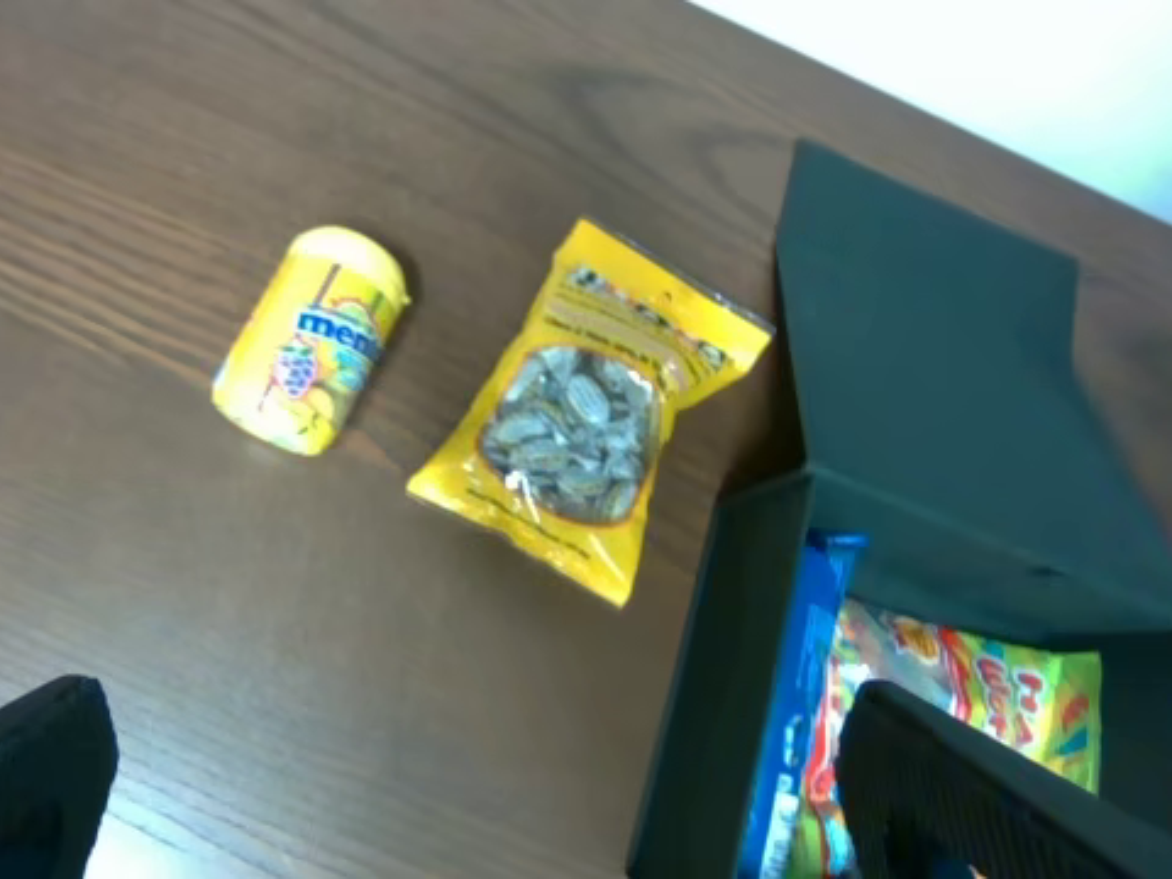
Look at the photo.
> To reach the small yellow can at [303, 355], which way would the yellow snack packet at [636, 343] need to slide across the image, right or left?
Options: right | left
left
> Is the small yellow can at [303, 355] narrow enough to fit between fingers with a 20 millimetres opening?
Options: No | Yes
No
